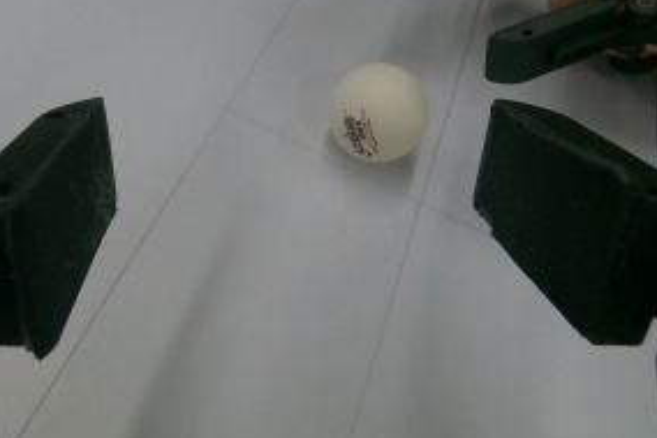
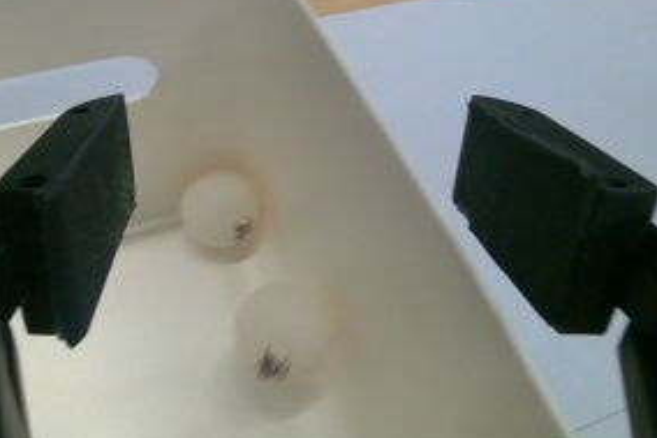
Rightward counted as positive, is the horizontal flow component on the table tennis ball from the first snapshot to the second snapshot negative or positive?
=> negative
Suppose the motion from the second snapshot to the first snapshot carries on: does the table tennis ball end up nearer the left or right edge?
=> right
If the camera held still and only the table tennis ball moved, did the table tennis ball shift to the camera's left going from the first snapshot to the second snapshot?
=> yes
